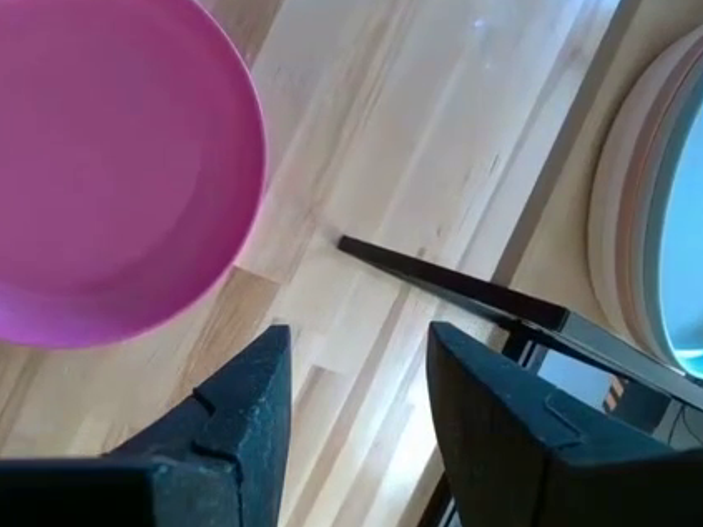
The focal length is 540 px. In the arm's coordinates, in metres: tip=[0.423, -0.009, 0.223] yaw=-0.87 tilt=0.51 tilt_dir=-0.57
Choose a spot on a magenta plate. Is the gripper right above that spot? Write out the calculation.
Magenta plate: pixel (45, 143)
Where the gripper would land: (143, 212)
Error right in the picture ≈ -0.047 m
Error up in the picture ≈ 0.039 m
Picture right, in the arm's axes = (cos(yaw), sin(yaw)) = (cos(-0.87), sin(-0.87)) = (0.645, -0.764)
Picture up, in the arm's axes = (-sin(yaw), cos(yaw)) = (0.764, 0.645)
Move = error right * picture right + error up * picture up = -0.047 * (0.645, -0.764) + 0.039 * (0.764, 0.645) = (-0.001, 0.061) m
Goal = tip + move = (0.423, -0.009) + (-0.001, 0.061) = (0.422, 0.052) m
Length of the move = sqrt((-0.001)^2 + 0.061^2) = 0.061 m
Lined up (within 0.02 m)? 0.061 >= 0.02, so no
